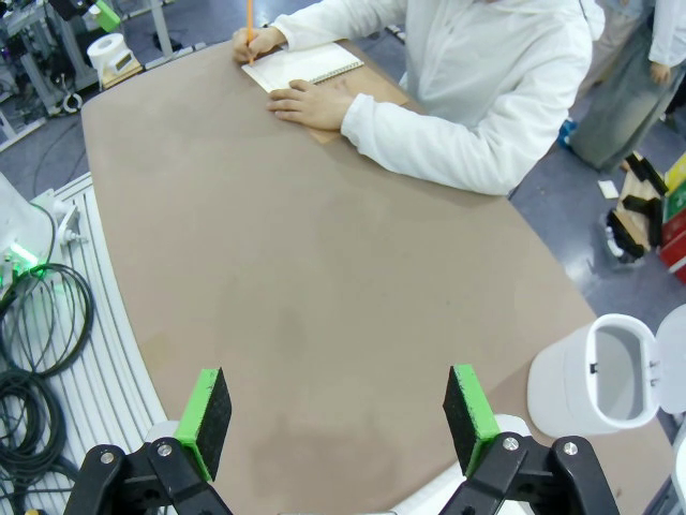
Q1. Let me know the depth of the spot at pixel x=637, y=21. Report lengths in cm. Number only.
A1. 106.3

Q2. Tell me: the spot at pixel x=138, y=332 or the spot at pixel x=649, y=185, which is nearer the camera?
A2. spot at pixel x=138, y=332

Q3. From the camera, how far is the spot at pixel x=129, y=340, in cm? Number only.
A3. 58.9

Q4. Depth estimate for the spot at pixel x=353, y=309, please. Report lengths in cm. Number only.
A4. 50.1

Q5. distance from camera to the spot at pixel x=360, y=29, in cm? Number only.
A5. 76.7

